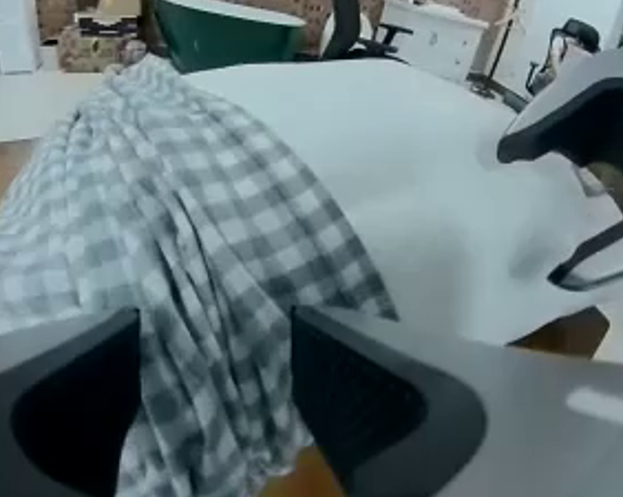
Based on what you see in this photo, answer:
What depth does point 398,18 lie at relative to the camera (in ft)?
9.088

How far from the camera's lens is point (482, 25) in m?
2.975

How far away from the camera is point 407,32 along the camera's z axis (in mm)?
2139

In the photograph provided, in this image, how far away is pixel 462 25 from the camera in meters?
2.906

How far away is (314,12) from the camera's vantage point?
8.789 ft

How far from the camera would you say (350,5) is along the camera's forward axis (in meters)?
1.829

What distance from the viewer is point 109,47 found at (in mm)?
1870

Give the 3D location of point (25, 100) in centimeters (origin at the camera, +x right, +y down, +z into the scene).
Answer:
(-185.0, -88.8, 151.2)

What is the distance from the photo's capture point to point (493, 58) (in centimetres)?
363.0

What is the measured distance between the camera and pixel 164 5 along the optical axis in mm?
1729
